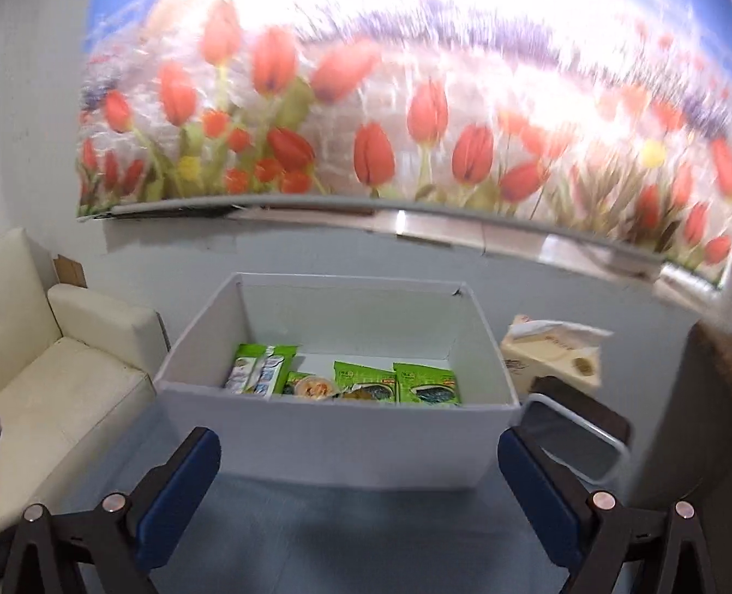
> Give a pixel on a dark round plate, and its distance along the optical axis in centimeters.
not in this picture
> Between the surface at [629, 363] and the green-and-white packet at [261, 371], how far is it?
~64.2 cm
